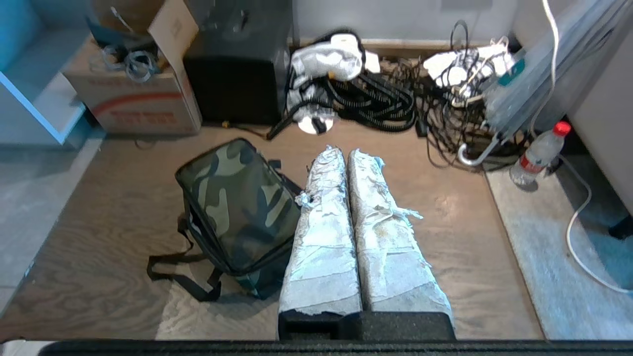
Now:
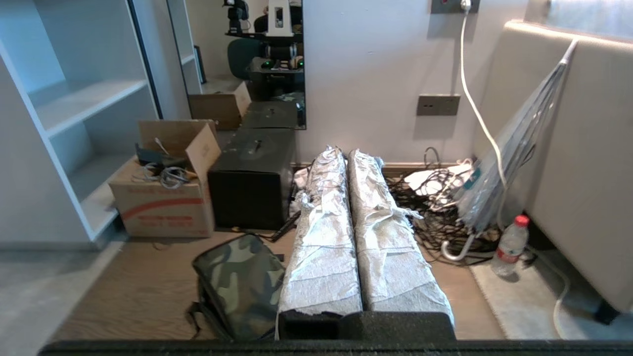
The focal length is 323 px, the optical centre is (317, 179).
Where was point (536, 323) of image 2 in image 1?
[547, 237]
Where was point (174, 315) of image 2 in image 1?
[166, 223]
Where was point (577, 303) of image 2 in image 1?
[595, 216]
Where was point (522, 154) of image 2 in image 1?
[590, 42]
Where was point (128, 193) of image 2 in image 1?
[90, 85]
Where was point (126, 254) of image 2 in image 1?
[106, 154]
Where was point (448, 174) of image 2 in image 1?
[477, 58]
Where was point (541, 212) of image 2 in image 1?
[586, 117]
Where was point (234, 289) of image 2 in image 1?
[224, 208]
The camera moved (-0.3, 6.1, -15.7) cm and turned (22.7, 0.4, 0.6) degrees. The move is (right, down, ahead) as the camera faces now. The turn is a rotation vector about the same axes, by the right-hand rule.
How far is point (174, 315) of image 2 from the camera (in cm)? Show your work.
Same point in image 1: (166, 223)
Lens distortion: small
Corrected for the turn = (166, 223) rotated by (-22.7, -0.4, -0.6) degrees = (141, 371)
Parallax in y = 371 - 315 = 56 px
Pixels from centre = 371 - 179 = 192 px
Depth = (focal length * move down - pixels from centre * move ahead) / parallax = (323 * 6.1 - 192 * (-15.7)) / 56 = (1970.3 - (-3014.4)) / 56 = 4984.7 / 56 = 89.0 cm
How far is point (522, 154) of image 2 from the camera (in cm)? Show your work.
Same point in image 1: (590, 42)
Lens distortion: small
Corrected for the turn = (590, 42) rotated by (-22.7, -0.4, -0.6) degrees = (564, 175)
Parallax in x = 564 - 522 = 42 px
Pixels from centre = 564 - 317 = 247 px
Depth = (focal length * move right - pixels from centre * move ahead) / parallax = (323 * (-0.3) - 247 * (-15.7)) / 42 = (-96.9 - (-3877.9)) / 42 = 3781 / 42 = 90.0 cm
